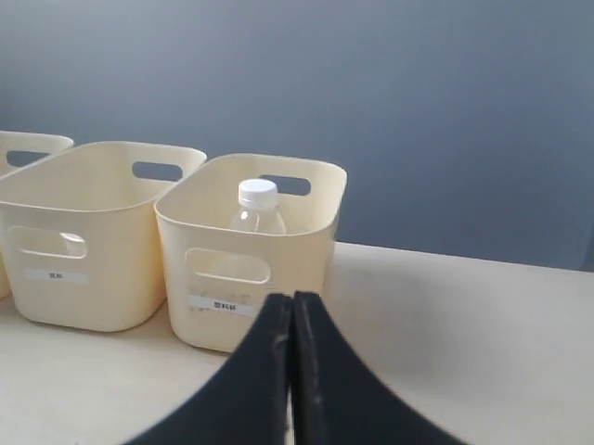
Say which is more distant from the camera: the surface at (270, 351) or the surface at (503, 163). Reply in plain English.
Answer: Comparing the surface at (270, 351) with the surface at (503, 163), the object at greater depth is the surface at (503, 163).
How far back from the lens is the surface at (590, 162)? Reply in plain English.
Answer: From the lens, the surface at (590, 162) is about 92.2 centimetres away.
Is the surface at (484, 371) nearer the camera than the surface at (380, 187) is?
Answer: Yep.
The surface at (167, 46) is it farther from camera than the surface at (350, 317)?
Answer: Yep.
